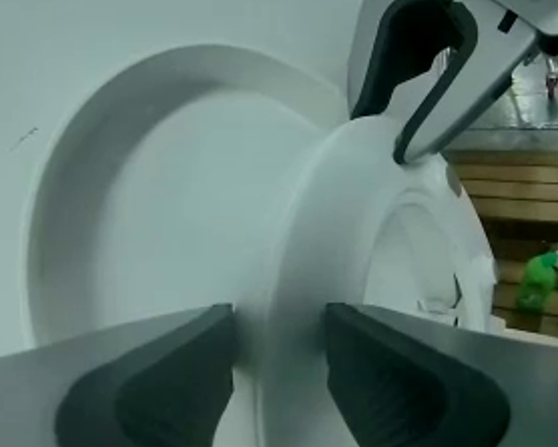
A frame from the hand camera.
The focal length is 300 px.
- point (292, 247) observed depth: 10.8 cm
- camera-to-point (49, 83) distance: 14.6 cm
- sensor-to-point (522, 315) distance: 72.3 cm
- direct distance point (125, 253)–point (294, 315): 10.9 cm
- distance camera to point (294, 315): 10.8 cm
